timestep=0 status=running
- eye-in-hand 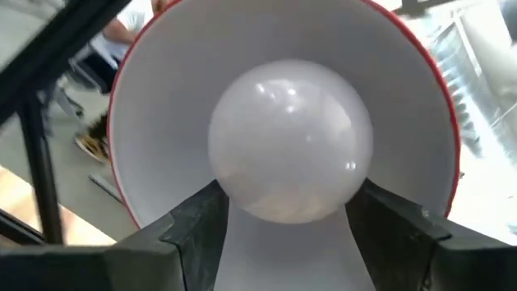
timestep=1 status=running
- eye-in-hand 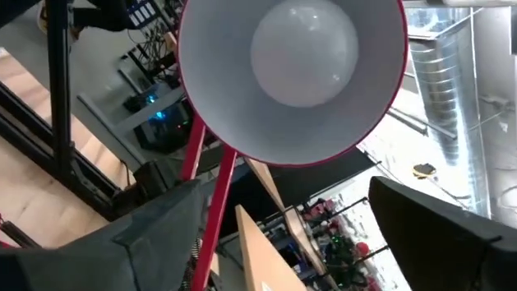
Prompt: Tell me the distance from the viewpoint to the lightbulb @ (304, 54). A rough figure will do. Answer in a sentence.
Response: The camera depth at the lightbulb @ (304, 54) is 14 cm.

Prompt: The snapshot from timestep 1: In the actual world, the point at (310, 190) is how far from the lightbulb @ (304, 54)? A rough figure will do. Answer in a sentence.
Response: The actual distance between the point at (310, 190) and the lightbulb @ (304, 54) is close to 235 cm.

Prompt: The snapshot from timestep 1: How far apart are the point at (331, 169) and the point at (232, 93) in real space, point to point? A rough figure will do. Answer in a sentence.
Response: The real-world distance between the point at (331, 169) and the point at (232, 93) is approximately 242 cm.

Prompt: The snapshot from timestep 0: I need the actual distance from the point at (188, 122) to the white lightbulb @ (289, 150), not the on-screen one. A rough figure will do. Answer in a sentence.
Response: A straight line from the point at (188, 122) to the white lightbulb @ (289, 150) would be 5 cm long.

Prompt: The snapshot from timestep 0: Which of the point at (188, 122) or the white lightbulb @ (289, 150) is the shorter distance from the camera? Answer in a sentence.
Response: Comparing the point at (188, 122) with the white lightbulb @ (289, 150), the nearer to the camera is the white lightbulb @ (289, 150).

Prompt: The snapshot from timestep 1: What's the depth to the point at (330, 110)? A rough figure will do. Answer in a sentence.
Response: Looking through the camera, the point at (330, 110) is about 16 cm away.

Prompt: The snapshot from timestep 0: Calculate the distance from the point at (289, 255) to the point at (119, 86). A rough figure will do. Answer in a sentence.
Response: The distance of the point at (289, 255) from the point at (119, 86) is about 10 cm.

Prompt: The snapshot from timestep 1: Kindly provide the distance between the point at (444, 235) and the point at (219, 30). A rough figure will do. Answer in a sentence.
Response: As the crow flies, the point at (444, 235) to the point at (219, 30) is 15 cm.

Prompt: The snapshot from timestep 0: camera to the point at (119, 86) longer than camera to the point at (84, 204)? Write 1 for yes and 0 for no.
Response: 0

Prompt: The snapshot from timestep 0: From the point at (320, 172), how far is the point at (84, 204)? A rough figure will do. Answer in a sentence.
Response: The straight-line distance between the point at (320, 172) and the point at (84, 204) is 187 cm.

